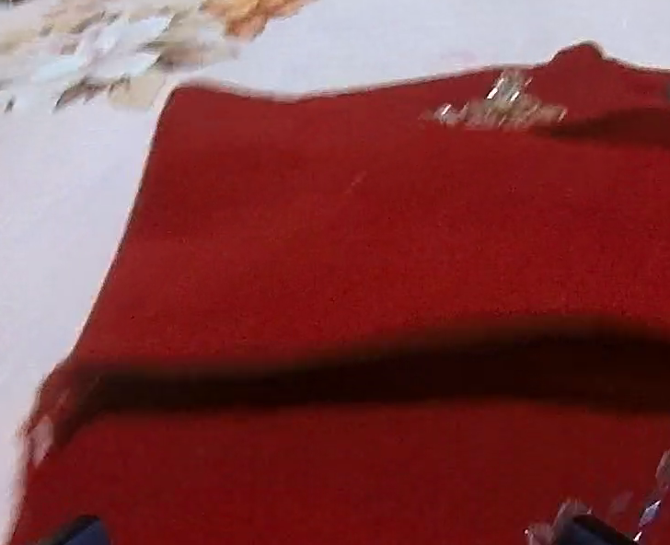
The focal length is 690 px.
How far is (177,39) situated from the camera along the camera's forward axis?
35.4 cm

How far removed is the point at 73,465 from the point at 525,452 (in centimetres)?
10.5

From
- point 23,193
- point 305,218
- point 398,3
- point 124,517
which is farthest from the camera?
point 398,3

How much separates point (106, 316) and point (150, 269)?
0.022 meters

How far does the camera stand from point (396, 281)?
0.160 m

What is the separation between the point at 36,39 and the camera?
38.9 centimetres

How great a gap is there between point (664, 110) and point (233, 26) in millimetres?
234

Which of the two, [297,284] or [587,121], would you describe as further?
[587,121]

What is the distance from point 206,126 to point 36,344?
0.304 feet

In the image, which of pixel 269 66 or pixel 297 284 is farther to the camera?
pixel 269 66

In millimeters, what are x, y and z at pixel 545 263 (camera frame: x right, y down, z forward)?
(51, -3, 161)

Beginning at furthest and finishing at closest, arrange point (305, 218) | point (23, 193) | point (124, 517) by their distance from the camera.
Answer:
1. point (23, 193)
2. point (305, 218)
3. point (124, 517)

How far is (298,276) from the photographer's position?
0.167 meters

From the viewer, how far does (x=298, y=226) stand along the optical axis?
0.183 m

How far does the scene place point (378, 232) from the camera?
0.579 ft

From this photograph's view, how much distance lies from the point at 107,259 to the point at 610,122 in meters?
0.175

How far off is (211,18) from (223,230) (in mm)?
222

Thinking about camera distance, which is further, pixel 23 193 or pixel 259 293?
pixel 23 193

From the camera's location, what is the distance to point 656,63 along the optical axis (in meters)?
0.297

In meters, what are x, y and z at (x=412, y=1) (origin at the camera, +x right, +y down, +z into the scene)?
(0.043, -0.152, 0.361)

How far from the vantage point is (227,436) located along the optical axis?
15.2cm

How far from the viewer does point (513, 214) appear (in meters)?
0.183

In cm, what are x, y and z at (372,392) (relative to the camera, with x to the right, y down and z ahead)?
(0.9, 2.8, 15.9)
